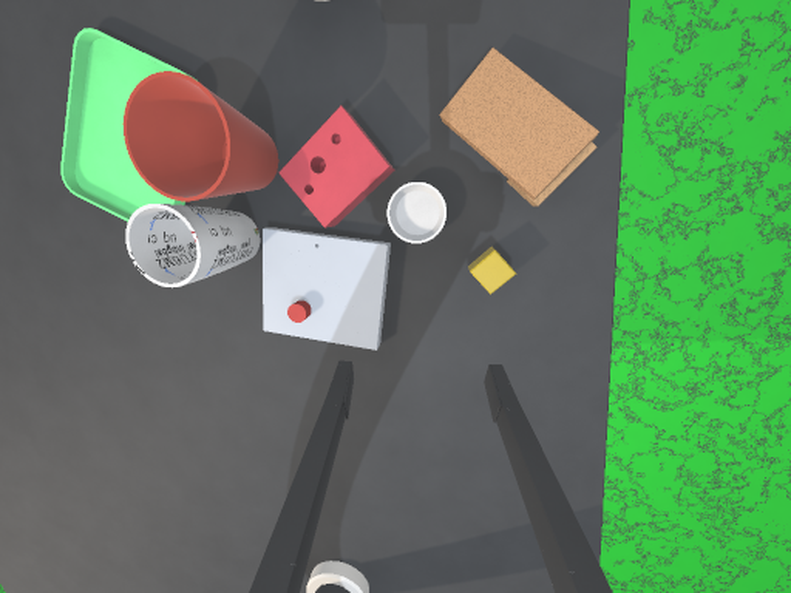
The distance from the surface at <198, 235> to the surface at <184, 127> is 10.8 centimeters.
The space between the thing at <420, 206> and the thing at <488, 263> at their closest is 4.5 centimeters.
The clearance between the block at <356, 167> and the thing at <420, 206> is 1.8 centimeters.
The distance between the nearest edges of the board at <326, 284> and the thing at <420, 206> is 1.2 centimeters.
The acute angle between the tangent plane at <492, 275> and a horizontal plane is 0°.
